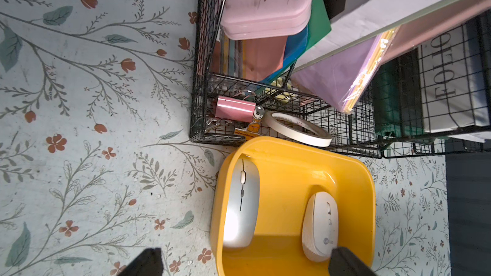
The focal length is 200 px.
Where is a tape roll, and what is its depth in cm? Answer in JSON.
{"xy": [321, 139], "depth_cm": 24.3}
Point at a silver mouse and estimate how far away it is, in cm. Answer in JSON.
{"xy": [244, 191], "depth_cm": 25.3}
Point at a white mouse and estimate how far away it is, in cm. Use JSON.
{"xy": [321, 216], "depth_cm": 30.9}
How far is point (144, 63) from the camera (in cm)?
24.8
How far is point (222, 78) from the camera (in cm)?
21.3
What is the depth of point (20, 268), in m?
0.187
